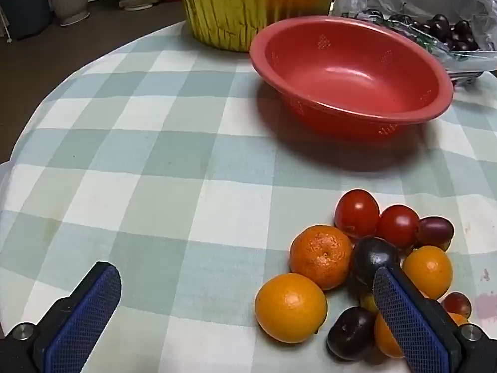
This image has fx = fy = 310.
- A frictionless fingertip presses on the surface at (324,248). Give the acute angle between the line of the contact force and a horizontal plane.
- 78°
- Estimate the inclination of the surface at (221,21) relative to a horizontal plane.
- 81°
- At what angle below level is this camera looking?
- 52°
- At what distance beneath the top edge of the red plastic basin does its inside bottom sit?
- 6 centimeters
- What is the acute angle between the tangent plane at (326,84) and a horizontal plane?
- 3°
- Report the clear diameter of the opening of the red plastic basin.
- 18 centimeters
